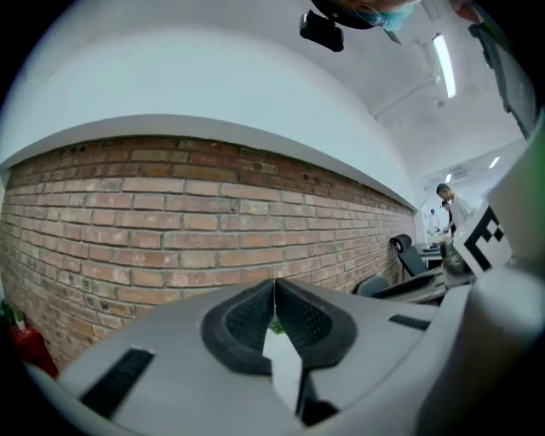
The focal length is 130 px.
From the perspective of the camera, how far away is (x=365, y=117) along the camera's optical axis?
1071 millimetres

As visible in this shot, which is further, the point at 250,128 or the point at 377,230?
the point at 377,230

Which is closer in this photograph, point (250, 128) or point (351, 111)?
point (250, 128)

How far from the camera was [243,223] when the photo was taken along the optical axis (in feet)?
1.401

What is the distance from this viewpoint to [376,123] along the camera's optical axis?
1.340 m

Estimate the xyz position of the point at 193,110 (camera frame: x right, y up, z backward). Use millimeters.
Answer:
(-229, 312, -274)

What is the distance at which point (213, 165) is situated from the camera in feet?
1.361

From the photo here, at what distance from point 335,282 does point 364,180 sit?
0.648 m

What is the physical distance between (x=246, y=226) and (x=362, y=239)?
2.380 feet

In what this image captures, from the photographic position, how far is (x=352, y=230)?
2.226ft

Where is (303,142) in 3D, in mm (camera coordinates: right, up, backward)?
(116, 279, -434)

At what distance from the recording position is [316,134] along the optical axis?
19.17 inches

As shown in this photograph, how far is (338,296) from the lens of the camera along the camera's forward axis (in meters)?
0.067

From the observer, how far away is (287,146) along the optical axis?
450 millimetres

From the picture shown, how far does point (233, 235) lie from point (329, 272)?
46.0 cm

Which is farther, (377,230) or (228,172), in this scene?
(377,230)

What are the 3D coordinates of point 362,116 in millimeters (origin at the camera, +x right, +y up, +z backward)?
(961, 1085, -997)

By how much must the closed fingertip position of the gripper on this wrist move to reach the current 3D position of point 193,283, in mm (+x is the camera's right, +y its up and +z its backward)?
(-243, -144, -214)

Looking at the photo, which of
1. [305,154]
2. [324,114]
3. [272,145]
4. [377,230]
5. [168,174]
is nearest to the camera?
[168,174]

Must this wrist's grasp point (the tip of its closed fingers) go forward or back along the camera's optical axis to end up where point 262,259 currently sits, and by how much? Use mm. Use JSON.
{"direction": "forward", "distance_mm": 320}

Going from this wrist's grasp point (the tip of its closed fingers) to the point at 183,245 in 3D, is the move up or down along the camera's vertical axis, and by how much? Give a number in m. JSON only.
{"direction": "down", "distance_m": 0.031}

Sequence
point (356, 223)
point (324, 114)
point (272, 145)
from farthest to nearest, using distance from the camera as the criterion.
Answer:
point (356, 223) > point (324, 114) > point (272, 145)

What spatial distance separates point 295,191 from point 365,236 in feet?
1.968

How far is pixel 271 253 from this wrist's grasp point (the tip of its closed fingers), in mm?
346

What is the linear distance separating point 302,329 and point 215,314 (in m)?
0.055

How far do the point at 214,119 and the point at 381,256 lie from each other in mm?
1307

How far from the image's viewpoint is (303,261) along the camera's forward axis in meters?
0.499
